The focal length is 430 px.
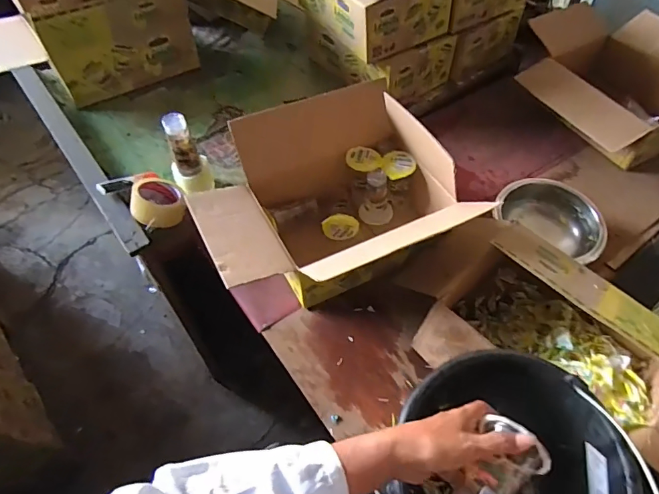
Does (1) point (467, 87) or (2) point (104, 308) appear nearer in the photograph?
(1) point (467, 87)

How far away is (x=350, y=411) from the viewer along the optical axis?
2.374 ft

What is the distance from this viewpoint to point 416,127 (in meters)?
0.792

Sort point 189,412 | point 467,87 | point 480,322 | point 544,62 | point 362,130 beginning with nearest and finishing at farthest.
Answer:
point 480,322
point 362,130
point 544,62
point 467,87
point 189,412

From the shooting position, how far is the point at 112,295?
161.4cm

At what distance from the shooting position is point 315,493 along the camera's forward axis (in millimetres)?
361

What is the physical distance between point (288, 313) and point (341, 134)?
1.225 feet

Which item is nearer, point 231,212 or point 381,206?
point 231,212

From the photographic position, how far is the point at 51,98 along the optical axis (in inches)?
42.67

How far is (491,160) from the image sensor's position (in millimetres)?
1074

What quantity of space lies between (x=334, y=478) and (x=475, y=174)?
0.845 metres

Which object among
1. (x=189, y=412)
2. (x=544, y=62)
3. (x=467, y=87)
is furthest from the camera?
(x=189, y=412)

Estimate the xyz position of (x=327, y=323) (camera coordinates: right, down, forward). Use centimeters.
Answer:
(-0.3, 14.5, 81.5)

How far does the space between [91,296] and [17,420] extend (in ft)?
2.199

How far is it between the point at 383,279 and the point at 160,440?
96.9 centimetres

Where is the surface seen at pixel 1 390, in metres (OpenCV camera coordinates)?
(-0.777, 0.341, 1.069)

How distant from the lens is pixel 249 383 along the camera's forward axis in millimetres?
1385

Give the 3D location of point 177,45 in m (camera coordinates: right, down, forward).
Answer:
(-0.382, -0.509, 1.139)

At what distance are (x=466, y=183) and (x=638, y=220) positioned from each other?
1.280ft

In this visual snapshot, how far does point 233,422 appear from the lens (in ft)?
4.460

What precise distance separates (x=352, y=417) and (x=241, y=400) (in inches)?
29.75

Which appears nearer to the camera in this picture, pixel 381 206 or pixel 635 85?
pixel 381 206

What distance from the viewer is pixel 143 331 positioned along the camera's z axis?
5.012 feet
